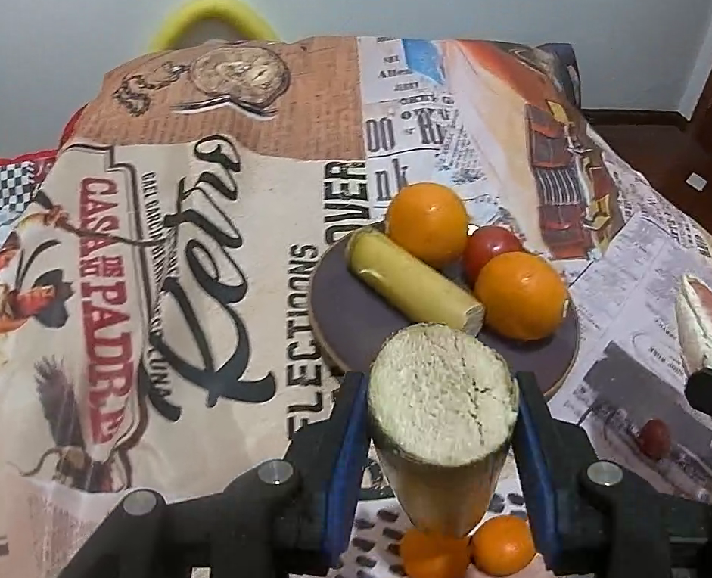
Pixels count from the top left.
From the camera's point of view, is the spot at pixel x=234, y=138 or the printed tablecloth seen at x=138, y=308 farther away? the spot at pixel x=234, y=138
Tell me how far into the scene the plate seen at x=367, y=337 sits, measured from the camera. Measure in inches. approximately 12.0 inches
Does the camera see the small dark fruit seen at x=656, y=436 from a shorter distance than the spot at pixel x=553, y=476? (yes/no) no
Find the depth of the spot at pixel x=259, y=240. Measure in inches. approximately 15.0 inches
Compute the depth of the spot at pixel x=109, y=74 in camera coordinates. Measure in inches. approximately 23.0 inches
